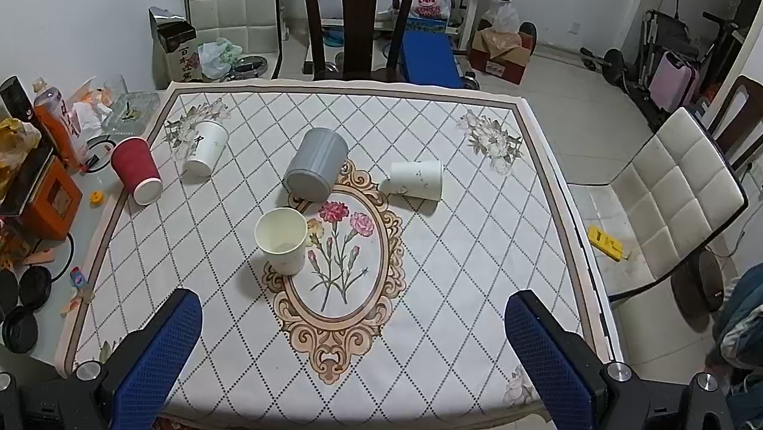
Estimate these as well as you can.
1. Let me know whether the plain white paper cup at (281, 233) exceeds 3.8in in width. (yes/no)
No.
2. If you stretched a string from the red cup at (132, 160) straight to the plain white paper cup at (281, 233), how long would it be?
12.6in.
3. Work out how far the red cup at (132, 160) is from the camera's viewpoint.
22.4in.
